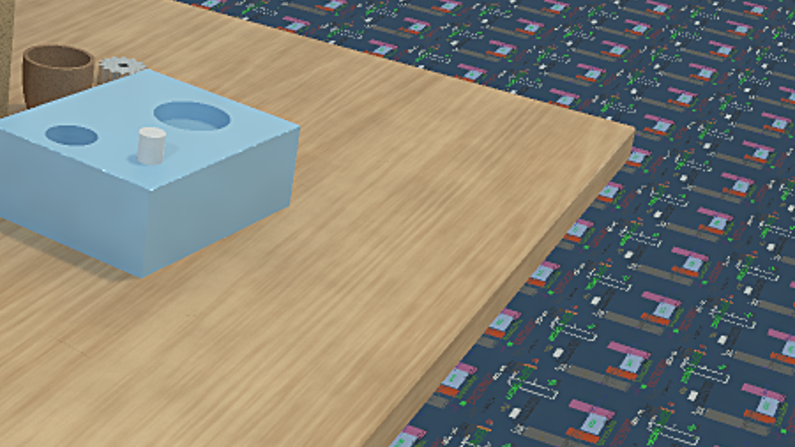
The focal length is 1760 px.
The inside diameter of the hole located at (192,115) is 51 millimeters.
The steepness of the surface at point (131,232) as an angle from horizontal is 90 degrees.
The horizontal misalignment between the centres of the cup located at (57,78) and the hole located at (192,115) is 147 millimeters.
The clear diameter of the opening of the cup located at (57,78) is 45 millimeters.
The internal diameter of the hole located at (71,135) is 33 millimeters.
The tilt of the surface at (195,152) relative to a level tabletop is 0 degrees.
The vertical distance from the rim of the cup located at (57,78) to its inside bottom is 45 millimeters.
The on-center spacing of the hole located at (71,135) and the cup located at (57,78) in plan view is 167 millimeters.
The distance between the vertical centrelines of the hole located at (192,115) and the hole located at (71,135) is 93 millimeters.
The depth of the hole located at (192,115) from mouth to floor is 13 millimeters.
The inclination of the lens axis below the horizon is 24 degrees.
